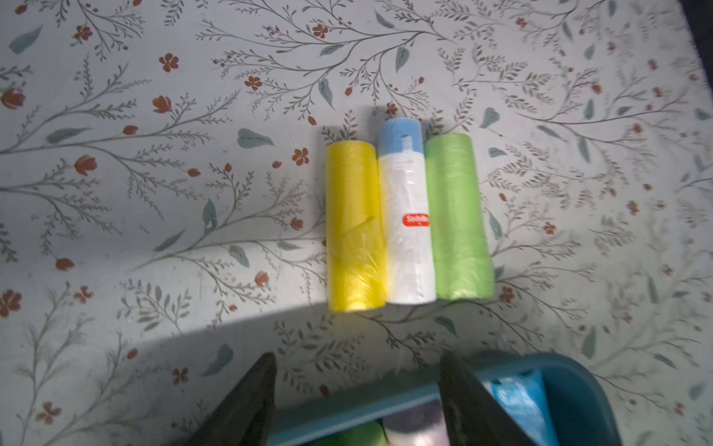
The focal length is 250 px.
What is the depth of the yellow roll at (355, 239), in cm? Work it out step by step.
Real span ≈ 12.4 cm
Edge pixels: (354, 141), (357, 310)
Apparent span = sqrt((357 - 354)^2 + (310 - 141)^2) = 169 px
Distance from the camera = focal length * real span / apparent span = 250 * 12.4 / 169 = 18.3 cm
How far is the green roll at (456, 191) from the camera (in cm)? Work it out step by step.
Real span ≈ 12.9 cm
Edge pixels: (451, 133), (466, 298)
Apparent span = sqrt((466 - 451)^2 + (298 - 133)^2) = 166 px
Distance from the camera = focal length * real span / apparent span = 250 * 12.9 / 166 = 19.4 cm
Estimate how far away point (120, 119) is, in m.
0.212
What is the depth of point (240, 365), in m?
0.199
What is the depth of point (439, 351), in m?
0.232
